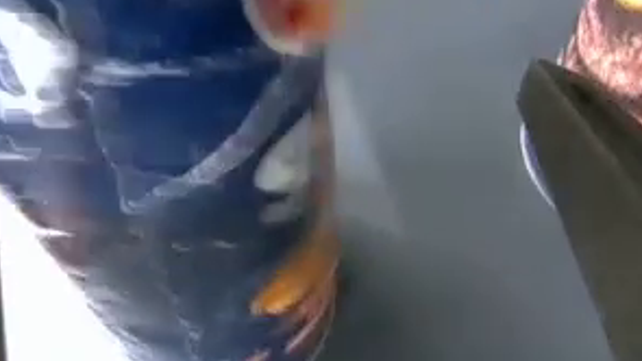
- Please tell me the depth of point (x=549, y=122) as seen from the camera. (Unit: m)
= 0.122
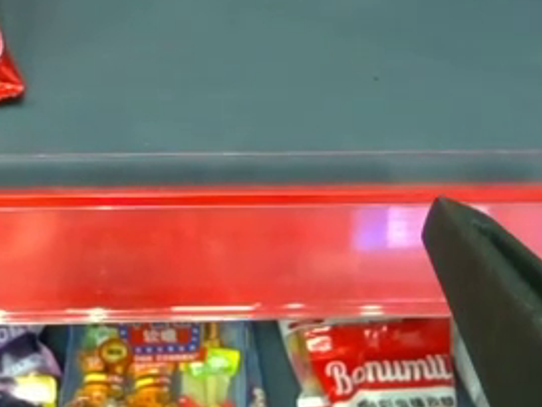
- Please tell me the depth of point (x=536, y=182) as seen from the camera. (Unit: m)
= 0.214
